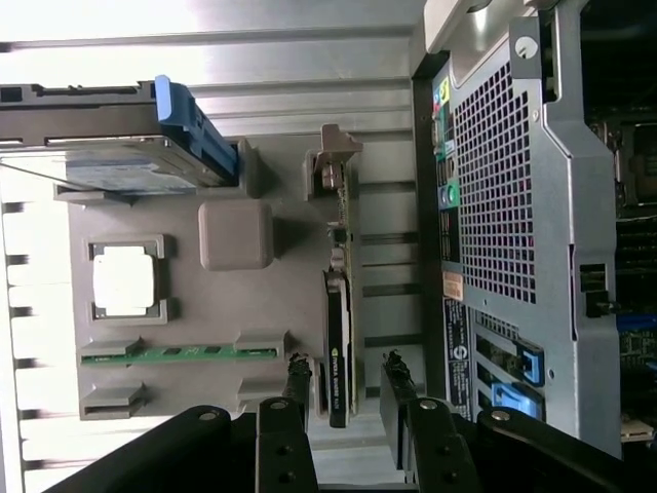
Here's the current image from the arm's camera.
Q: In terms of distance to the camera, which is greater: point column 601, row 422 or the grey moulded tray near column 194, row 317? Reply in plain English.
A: Of point column 601, row 422 and the grey moulded tray near column 194, row 317, the camera is farther from the grey moulded tray near column 194, row 317.
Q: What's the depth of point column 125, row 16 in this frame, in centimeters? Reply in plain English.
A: From the lens, point column 125, row 16 is about 30.5 centimeters away.
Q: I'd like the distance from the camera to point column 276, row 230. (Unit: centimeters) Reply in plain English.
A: Measured from the camera, point column 276, row 230 is 30.7 centimeters away.
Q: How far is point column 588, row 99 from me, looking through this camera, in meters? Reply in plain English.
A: Relative to the camera, point column 588, row 99 sits at a depth of 0.294 meters.
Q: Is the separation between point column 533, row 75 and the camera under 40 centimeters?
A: Yes.
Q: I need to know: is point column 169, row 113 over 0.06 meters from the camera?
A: Yes.
